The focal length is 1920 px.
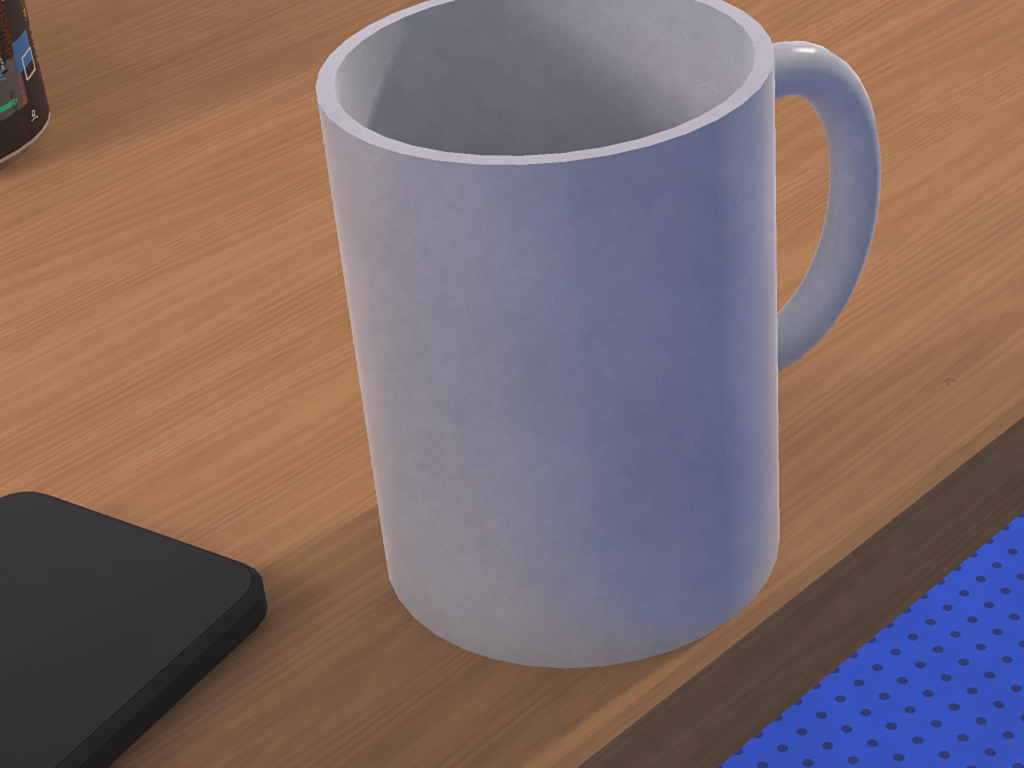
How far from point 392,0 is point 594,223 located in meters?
0.345

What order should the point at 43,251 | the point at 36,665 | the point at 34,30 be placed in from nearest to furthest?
the point at 36,665 < the point at 43,251 < the point at 34,30

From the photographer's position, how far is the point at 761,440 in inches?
13.24

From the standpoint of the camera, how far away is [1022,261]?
44.5 centimetres

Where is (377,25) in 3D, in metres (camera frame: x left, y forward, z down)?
(0.024, 0.338, -0.063)

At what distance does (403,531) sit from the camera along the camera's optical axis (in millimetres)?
343

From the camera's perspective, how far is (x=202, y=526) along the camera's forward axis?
1.260ft

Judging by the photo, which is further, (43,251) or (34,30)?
(34,30)

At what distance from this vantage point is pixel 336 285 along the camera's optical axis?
1.519 ft

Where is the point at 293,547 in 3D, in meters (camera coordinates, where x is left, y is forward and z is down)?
(0.043, 0.376, 0.032)

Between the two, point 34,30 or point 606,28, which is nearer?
point 606,28

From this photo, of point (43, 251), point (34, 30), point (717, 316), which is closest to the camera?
point (717, 316)

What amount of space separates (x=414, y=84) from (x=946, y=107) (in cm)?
21.8

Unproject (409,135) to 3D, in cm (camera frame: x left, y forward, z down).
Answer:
(1.9, 35.0, -4.5)

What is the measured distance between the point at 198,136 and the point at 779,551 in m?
0.249

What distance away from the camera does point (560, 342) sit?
30.3cm

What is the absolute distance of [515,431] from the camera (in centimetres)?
31.3

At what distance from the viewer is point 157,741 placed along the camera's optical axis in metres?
0.332

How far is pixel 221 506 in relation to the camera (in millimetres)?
389

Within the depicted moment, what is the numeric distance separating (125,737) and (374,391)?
0.238ft

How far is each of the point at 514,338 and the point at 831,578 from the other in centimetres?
9.4

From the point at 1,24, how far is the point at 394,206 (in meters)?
0.258

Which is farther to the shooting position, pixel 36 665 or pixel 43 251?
pixel 43 251
